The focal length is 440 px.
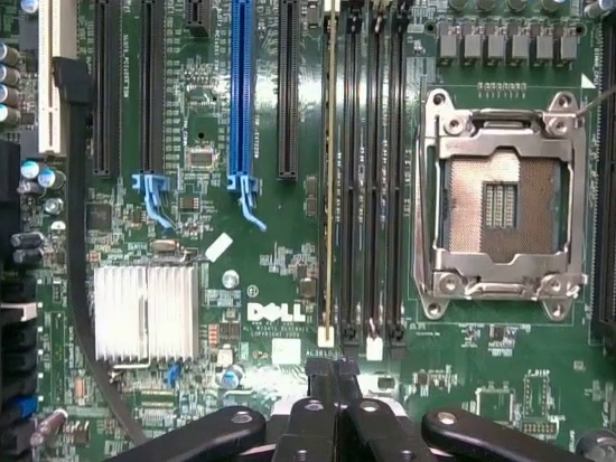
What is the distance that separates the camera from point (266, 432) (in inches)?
3.93

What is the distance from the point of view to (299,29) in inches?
7.83

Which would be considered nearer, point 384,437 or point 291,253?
point 384,437

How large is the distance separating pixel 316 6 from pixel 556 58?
109mm

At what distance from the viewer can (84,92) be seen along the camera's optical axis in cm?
18.5

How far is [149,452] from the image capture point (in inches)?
3.31

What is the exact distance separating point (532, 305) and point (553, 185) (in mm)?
55

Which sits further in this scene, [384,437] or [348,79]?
[348,79]

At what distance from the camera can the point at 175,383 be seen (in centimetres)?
20.2

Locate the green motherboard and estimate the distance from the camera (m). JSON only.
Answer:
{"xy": [273, 279], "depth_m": 0.202}

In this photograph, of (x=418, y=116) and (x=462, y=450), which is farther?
(x=418, y=116)

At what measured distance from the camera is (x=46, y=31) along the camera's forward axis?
0.186 m

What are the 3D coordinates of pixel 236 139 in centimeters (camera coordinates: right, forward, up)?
(-3.1, 19.2, 4.0)

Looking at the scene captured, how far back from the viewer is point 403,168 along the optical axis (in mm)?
197

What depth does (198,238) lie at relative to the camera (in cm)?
20.2

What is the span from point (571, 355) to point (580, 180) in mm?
80

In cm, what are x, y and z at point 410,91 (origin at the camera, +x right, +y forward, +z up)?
(4.6, 19.9, 6.3)

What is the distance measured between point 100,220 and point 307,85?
0.113m
